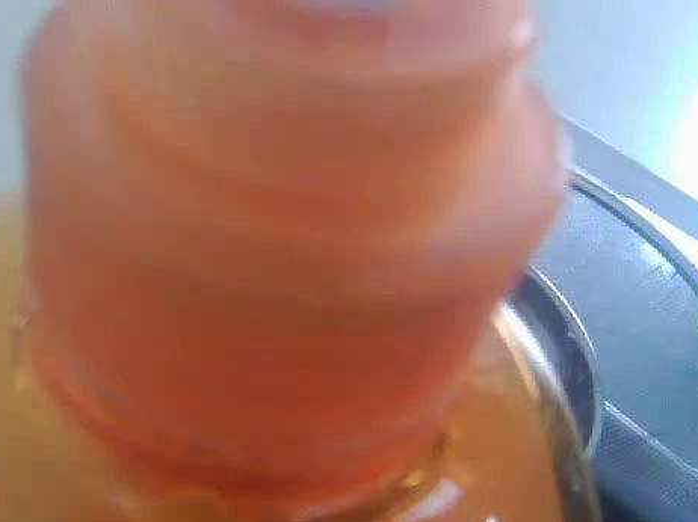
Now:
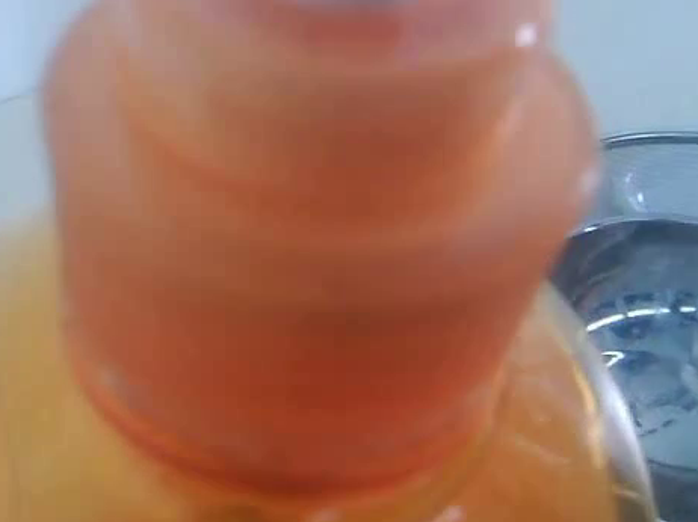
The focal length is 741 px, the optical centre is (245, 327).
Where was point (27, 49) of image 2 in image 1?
out of view
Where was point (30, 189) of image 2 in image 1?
out of view
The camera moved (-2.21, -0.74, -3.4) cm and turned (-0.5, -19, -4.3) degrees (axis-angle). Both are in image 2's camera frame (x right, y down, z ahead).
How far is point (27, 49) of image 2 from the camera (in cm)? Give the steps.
Same point in image 1: out of view, so can't triangulate
Estimated depth ≈ 48.8 cm
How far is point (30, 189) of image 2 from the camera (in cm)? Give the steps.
Same point in image 1: out of view, so can't triangulate
Estimated depth ≈ 45.6 cm
